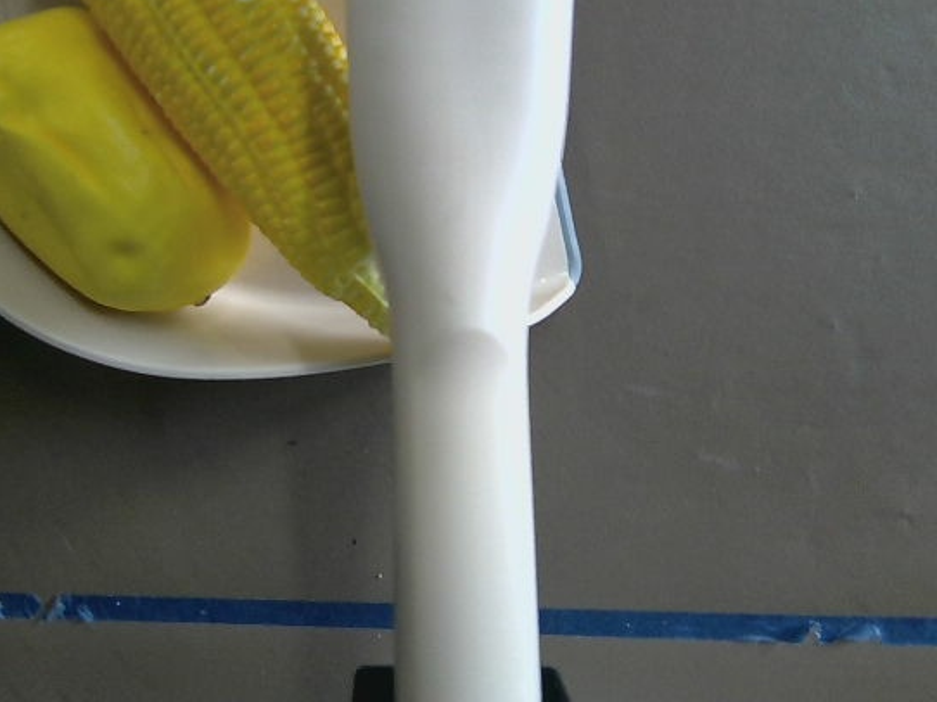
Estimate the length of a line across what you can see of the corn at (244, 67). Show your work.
Physical span: about 4.5 cm
Endpoints: (170, 118), (324, 12)
Span in the image = sqrt((324 - 170)^2 + (118 - 12)^2) = 187 px
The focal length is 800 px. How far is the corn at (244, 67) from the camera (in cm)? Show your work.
Depth = focal length * physical span / span in the image = 800 * 4.5 / 187 = 19.3 cm
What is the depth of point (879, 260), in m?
0.24
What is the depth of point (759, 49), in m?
0.24
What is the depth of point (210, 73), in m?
0.18
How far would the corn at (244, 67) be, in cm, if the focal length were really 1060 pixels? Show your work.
Depth = focal length * physical span / span in the image = 1060 * 4.5 / 187 = 25.5 cm
